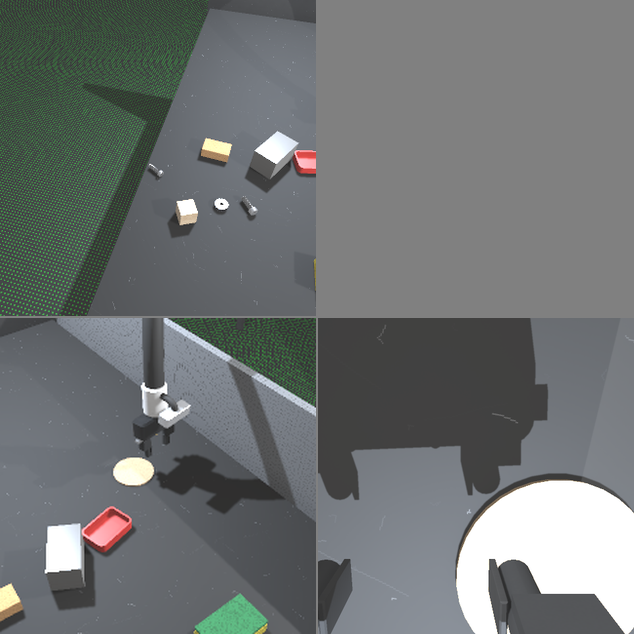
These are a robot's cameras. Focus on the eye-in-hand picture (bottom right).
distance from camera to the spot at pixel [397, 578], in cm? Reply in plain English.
The z-distance from the camera to the spot at pixel [397, 578] is 15.7 centimetres.
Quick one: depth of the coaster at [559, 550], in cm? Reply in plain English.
The estimated depth of the coaster at [559, 550] from the camera is 16.0 centimetres.
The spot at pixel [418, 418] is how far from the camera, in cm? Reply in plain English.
Looking through the camera, the spot at pixel [418, 418] is about 14.8 centimetres away.
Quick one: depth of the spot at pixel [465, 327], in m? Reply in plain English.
The distance from the camera to the spot at pixel [465, 327] is 0.145 metres.
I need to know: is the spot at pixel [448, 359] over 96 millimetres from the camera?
yes
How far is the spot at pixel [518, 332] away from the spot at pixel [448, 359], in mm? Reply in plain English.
The spot at pixel [518, 332] and the spot at pixel [448, 359] sit about 31 millimetres from each other.
